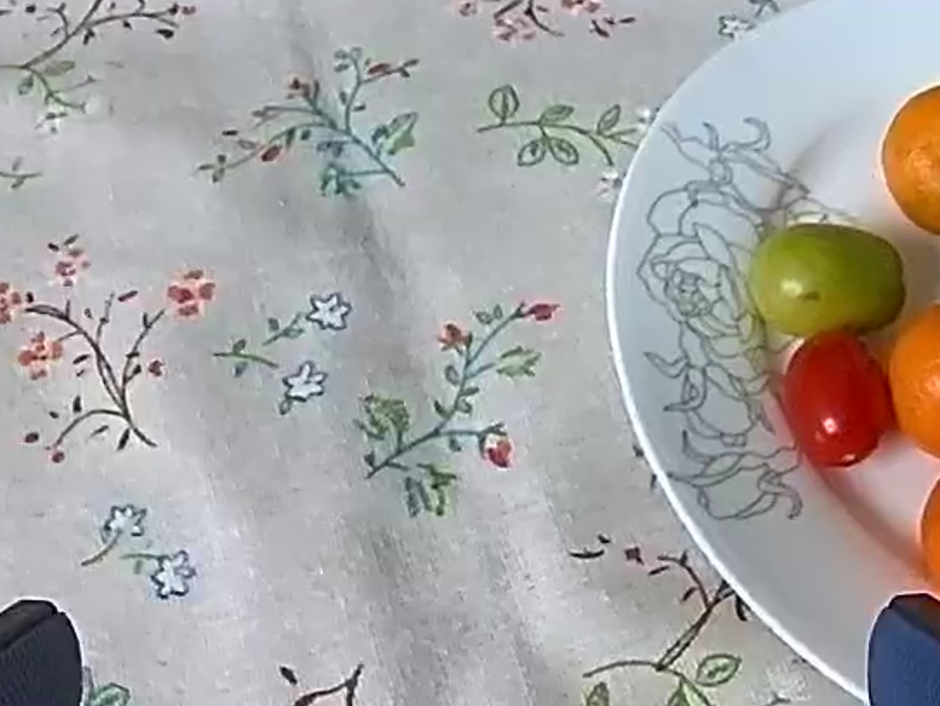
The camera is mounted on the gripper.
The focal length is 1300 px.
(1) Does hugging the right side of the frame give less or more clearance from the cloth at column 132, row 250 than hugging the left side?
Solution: more
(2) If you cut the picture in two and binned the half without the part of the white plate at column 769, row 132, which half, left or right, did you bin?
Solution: left
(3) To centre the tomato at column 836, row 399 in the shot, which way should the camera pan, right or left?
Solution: right
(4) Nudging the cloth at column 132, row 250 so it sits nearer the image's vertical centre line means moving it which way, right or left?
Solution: right
